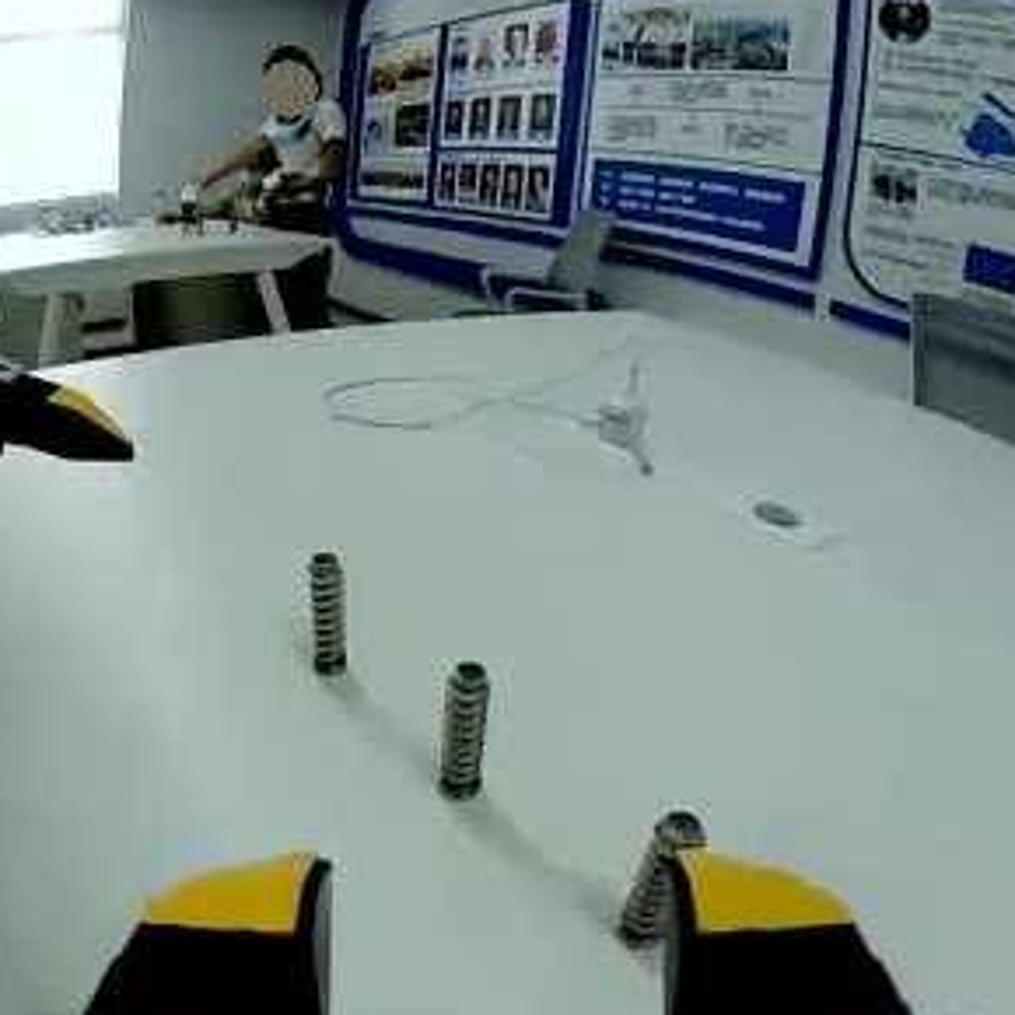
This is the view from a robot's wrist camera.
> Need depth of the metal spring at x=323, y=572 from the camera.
0.317 m.
